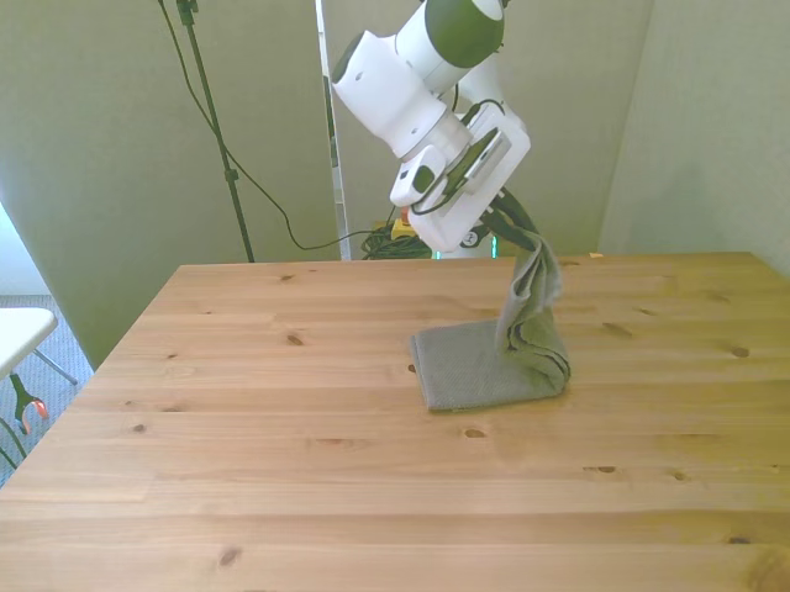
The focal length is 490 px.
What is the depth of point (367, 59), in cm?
54.8
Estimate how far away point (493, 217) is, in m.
0.650
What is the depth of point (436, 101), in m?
0.589
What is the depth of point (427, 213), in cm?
60.9
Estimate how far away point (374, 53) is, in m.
0.551
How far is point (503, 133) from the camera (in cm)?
63.8
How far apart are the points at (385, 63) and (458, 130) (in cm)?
11.5
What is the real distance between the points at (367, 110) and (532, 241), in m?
0.283
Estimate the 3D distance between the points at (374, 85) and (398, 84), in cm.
2.7
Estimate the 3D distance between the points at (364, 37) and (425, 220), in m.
0.218
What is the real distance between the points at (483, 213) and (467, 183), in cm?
4.7
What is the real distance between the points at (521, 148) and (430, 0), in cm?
21.2
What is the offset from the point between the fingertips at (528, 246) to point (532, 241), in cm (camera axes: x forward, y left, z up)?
-1.1, -0.2, 0.6
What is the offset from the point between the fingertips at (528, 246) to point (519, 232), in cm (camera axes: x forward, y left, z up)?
-2.0, 1.9, 1.6
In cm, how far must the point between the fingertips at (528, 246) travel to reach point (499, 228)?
5.7
